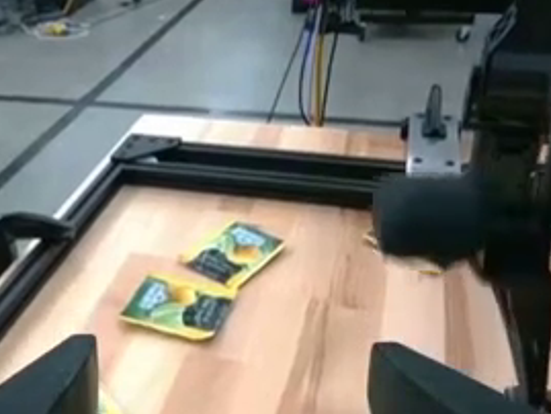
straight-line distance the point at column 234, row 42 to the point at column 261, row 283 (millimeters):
3567
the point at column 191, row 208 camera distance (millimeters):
637
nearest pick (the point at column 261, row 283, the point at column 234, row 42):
point at column 261, row 283
